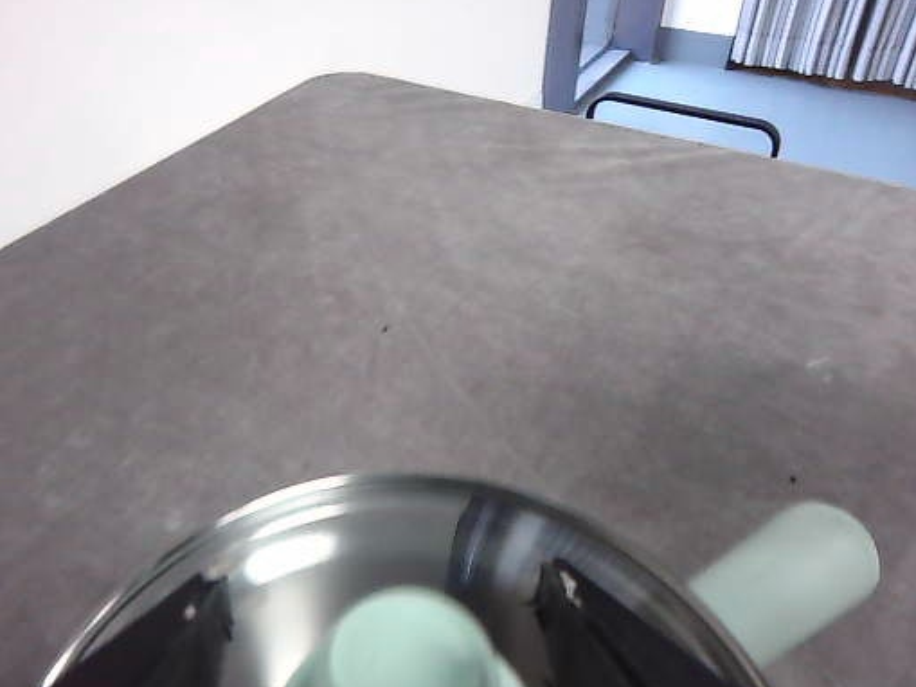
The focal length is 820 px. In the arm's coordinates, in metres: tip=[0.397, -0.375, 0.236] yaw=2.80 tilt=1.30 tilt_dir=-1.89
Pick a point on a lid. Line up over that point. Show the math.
Lid: pixel (400, 682)
Where the gripper would land: (392, 618)
Gap right in the picture ≈ 0.001 m
Gap up in the picture ≈ -0.011 m
Picture right, in the arm's axes = (cos(yaw), sin(yaw)) = (cos(2.80), sin(2.80)) = (-0.942, 0.335)
Picture up, in the arm's axes = (-sin(yaw), cos(yaw)) = (-0.335, -0.942)
Move = gap right × picture right + gap up × picture up = 0.001 × (-0.942, 0.335) + (-0.011) × (-0.335, -0.942) = (0.003, 0.011) m
Target = tip + move = (0.397, -0.375) + (0.003, 0.011) = (0.400, -0.364) m
Length of the move = √(0.003² + 0.011²) = 0.011 m
Lined up already (within 0.02 m)? 0.011 < 0.02, so yes
